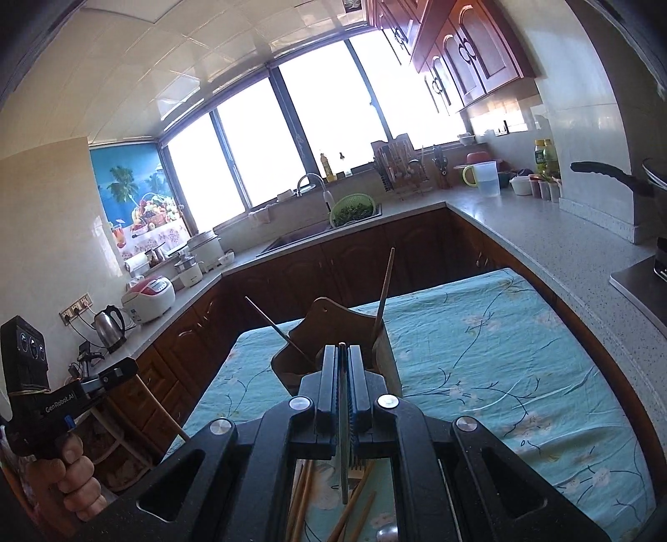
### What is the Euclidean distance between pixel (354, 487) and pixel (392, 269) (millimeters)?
Somewhere around 1232 millimeters.

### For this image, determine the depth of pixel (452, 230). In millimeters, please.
Somewhere near 1235 millimeters.

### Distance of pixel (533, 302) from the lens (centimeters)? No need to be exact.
About 40 centimeters.

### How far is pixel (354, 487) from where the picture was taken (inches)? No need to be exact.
Approximately 10 inches.

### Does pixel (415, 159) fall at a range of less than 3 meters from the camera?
yep

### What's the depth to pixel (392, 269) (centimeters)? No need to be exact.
Roughly 140 centimeters from the viewpoint.

